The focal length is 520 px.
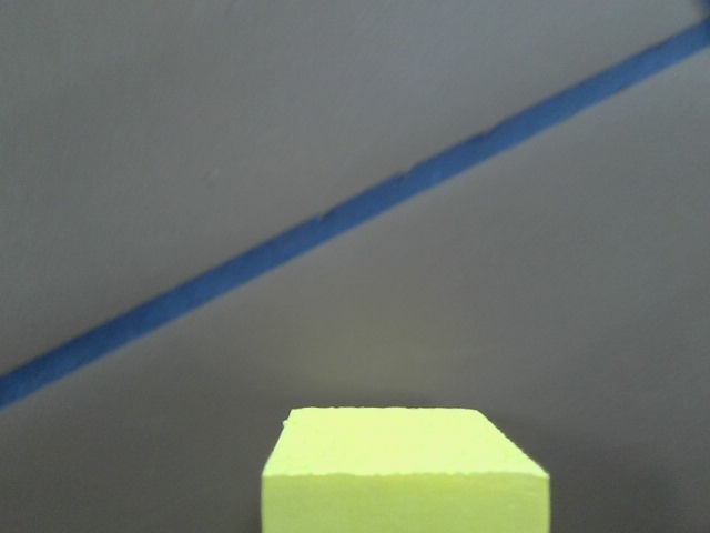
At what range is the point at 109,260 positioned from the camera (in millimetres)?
174

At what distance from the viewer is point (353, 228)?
181 mm

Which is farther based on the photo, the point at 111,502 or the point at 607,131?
the point at 607,131

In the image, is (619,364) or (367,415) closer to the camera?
(367,415)

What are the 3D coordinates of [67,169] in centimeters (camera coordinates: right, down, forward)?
(-9.8, -3.4, 17.5)

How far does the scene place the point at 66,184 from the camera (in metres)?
0.174

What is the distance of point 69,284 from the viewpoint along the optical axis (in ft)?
0.566

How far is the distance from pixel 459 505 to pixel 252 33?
0.533ft

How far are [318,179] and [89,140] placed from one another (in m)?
0.079

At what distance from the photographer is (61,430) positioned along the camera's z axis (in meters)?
0.169

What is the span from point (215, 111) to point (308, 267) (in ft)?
0.207

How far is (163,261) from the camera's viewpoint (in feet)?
0.575

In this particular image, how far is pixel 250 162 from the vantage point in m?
0.179

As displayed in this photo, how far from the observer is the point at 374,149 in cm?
18.3

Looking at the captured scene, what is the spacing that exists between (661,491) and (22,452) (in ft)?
0.720

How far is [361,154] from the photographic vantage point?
182 mm

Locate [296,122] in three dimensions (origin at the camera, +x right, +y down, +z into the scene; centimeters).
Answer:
(-2.1, -5.2, 18.1)

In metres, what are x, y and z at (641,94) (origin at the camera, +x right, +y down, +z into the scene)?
(0.107, -0.065, 0.192)

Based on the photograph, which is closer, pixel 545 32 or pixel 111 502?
pixel 111 502

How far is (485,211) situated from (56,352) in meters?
0.154

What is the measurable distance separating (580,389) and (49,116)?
0.207 m
